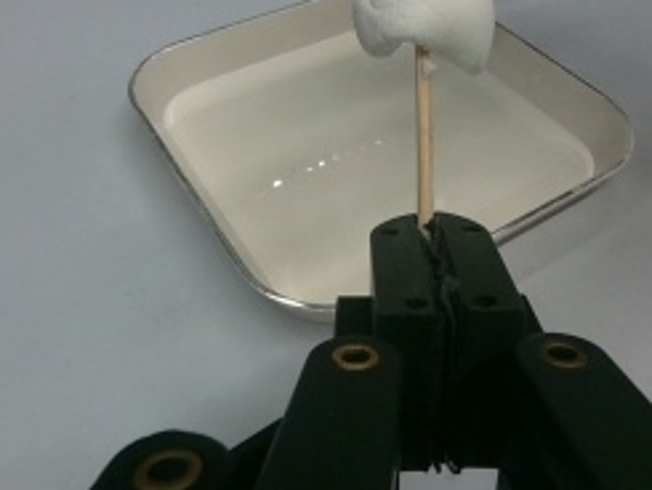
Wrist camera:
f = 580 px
Distance (the point at column 59, row 201, the point at column 131, row 230) (inches): 1.3
the point at column 560, row 110 distance from the point at column 403, row 185 (inches): 2.9
the point at column 131, row 230 depth from viewpoint (inches): 8.1
less depth (the point at column 400, row 320 vs the point at column 517, row 169): point at column 400, row 320
the point at column 403, row 185 observed depth (inches): 8.3
the point at column 59, row 201 depth value (inches): 8.6
